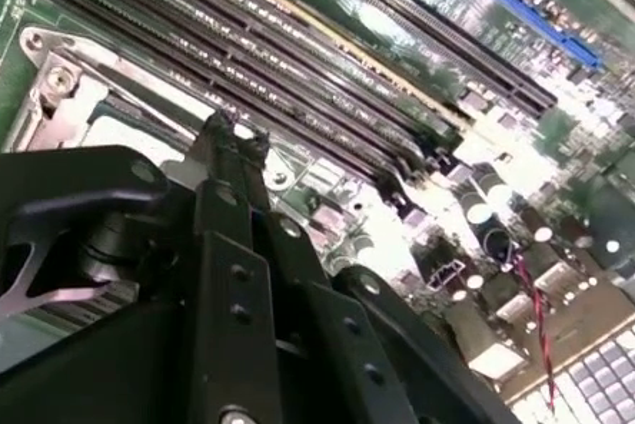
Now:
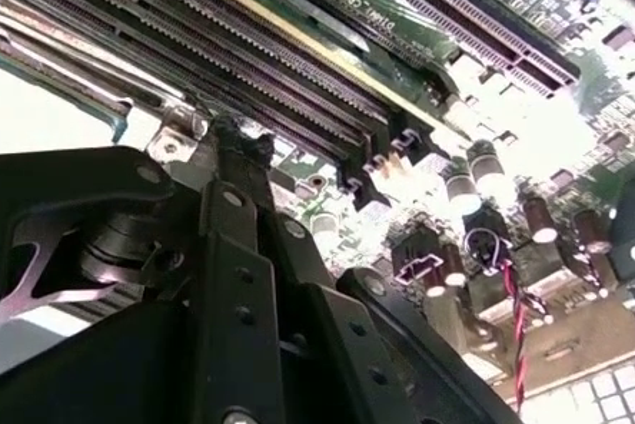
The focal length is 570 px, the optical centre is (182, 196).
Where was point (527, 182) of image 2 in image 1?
[521, 195]
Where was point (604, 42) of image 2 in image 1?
[567, 79]
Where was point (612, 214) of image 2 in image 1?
[587, 218]
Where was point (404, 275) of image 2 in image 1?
[433, 283]
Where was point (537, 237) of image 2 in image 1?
[537, 235]
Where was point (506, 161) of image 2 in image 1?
[506, 176]
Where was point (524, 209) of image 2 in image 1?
[521, 218]
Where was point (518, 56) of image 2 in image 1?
[514, 88]
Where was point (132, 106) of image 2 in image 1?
hidden
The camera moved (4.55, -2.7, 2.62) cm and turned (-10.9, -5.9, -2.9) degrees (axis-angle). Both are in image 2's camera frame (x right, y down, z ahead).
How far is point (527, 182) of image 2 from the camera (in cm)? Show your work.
In image 1: (521, 195)
Lens distortion: small
Corrected for the turn = (521, 195) rotated by (10.9, 5.9, 2.9) degrees = (615, 102)
Parallax in x = 615 - 527 = 88 px
Pixels from centre = 615 - 182 = 433 px
Depth = (focal length · move right - pixels from centre · move ahead) / parallax = (570 · 4.55 - 433 · 2.62) / 88 = (2593.5 - 1134.46) / 88 = 1459.04 / 88 = 16.6 cm
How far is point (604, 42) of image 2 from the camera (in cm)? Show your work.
In image 1: (567, 79)
Lens distortion: too large to triangulate
Depth ≈ 12.8 cm
